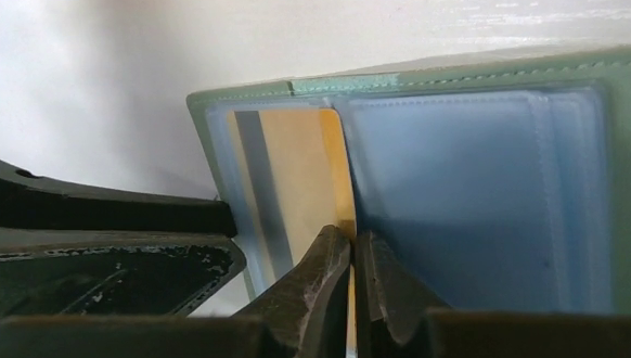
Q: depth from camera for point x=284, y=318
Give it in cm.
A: About 7.6 cm from the camera.
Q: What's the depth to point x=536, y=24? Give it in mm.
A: 95 mm from the camera.
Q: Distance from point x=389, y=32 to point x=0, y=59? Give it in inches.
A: roughly 11.3 in
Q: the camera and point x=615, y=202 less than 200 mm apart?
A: yes
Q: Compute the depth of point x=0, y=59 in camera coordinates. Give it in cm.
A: Close to 30.9 cm.
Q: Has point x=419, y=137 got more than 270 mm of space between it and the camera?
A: no
